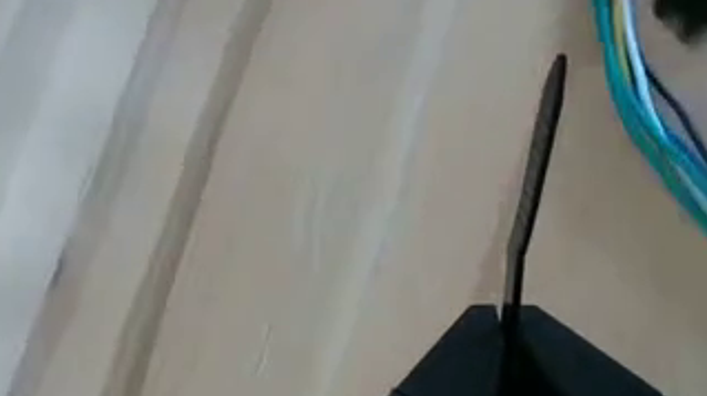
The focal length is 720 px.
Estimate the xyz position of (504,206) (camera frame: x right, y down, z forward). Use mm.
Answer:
(41, 2, 191)

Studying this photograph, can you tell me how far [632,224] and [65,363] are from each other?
7.63 inches

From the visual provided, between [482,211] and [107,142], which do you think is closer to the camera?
[482,211]

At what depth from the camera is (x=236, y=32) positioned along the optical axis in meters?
0.262

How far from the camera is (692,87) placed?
174mm

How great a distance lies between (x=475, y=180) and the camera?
0.198 metres

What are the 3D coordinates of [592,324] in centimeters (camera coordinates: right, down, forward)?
(5.9, 3.1, 17.1)

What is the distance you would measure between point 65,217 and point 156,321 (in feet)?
0.212

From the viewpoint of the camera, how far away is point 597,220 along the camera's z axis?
6.98 inches

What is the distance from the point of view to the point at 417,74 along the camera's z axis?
0.218m

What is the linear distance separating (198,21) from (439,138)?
115 millimetres

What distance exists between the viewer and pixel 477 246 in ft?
0.630

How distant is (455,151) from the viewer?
8.03 inches

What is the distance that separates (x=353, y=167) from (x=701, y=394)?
11.6 centimetres

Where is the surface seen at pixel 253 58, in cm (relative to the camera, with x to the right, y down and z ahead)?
(-3.3, -4.8, 25.4)

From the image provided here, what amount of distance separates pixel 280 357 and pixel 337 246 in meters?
0.037

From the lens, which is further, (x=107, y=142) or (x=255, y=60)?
(x=107, y=142)

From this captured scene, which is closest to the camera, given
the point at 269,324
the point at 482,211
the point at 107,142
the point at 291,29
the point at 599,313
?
the point at 599,313

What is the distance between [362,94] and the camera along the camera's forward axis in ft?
0.742

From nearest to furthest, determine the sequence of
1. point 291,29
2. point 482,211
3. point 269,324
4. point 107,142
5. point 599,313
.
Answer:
point 599,313, point 482,211, point 269,324, point 291,29, point 107,142

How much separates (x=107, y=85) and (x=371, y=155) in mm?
126

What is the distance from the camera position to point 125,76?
11.23 inches

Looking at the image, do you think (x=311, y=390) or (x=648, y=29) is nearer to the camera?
(x=648, y=29)
